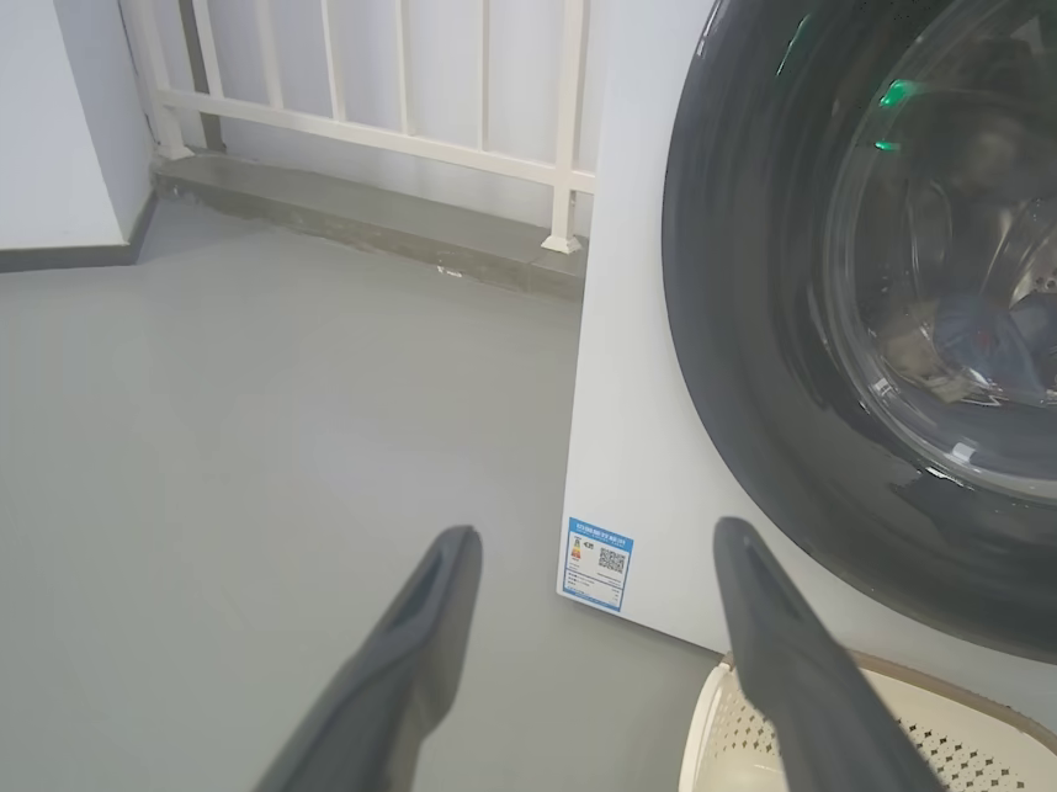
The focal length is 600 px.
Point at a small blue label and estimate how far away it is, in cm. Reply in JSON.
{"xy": [595, 563], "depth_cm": 57.8}
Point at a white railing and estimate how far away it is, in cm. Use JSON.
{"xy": [403, 138], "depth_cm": 114.3}
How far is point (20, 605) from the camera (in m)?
0.552
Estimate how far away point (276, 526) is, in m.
0.671
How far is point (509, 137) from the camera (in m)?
1.115
